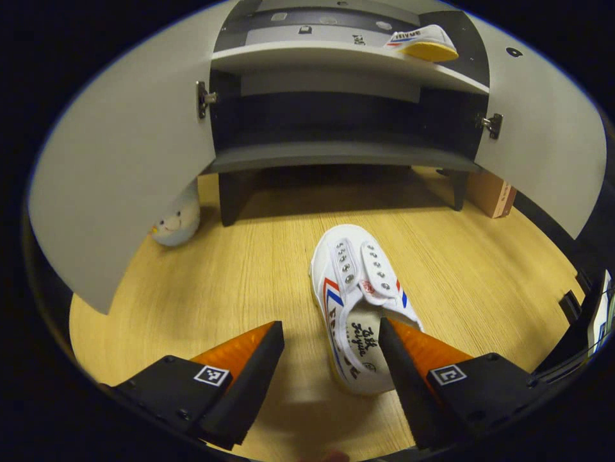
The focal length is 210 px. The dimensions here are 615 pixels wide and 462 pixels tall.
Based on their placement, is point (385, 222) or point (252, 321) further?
point (385, 222)

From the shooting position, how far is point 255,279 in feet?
0.838

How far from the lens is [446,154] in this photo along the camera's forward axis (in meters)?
0.302

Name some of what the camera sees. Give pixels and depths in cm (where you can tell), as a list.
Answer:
- white shoe (357,308)
- cardboard box (491,192): 32.5 cm
- shoe cabinet (344,154): 28.5 cm
- wooden floor (229,289): 24.3 cm
- small plush toy (177,221): 28.2 cm

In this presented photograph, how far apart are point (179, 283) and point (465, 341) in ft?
1.278

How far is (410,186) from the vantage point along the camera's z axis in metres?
0.445

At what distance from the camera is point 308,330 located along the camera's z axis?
200mm

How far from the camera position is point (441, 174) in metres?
0.520

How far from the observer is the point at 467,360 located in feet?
0.185

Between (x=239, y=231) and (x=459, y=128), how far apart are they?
50.9 centimetres

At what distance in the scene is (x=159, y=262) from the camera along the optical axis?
277 mm

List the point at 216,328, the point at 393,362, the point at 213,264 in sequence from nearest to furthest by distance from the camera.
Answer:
the point at 393,362
the point at 216,328
the point at 213,264

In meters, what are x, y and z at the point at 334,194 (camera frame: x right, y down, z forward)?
(0.055, -0.085, 0.413)

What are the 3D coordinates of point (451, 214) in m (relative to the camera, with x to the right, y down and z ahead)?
(0.304, -0.041, 0.357)

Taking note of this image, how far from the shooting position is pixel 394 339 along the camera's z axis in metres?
0.106

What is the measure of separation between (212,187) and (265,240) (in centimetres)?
26.5

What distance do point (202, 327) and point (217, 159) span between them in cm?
26.7

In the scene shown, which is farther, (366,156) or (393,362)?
(366,156)
